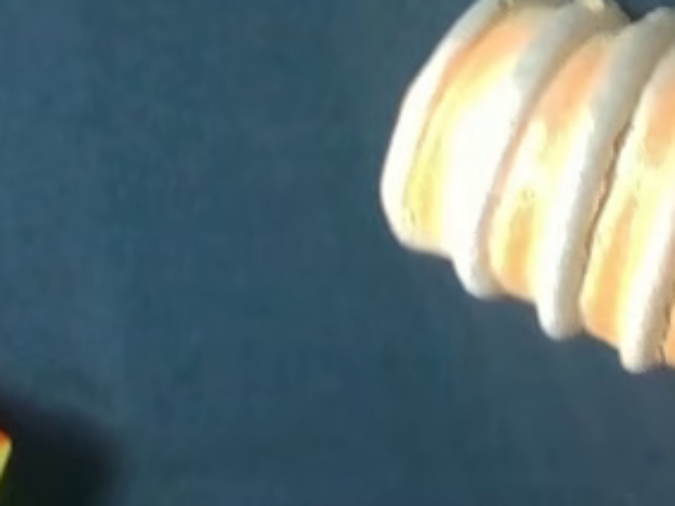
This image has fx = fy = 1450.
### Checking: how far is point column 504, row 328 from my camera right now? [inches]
About 11.5 in.

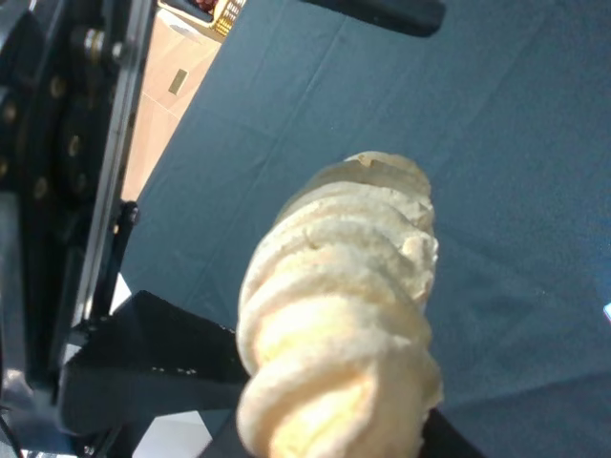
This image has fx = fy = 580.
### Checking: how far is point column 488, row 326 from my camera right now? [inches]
About 13.4 in.

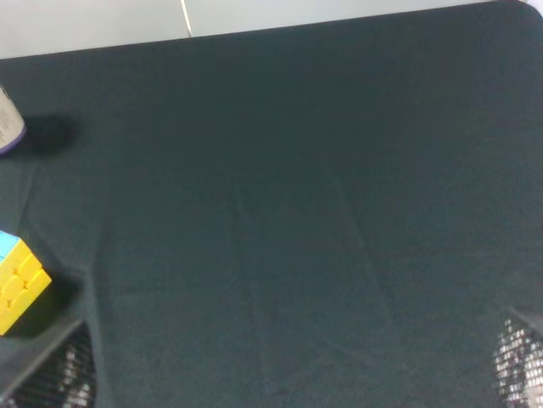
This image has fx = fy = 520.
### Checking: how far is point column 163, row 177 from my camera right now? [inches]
About 19.2 in.

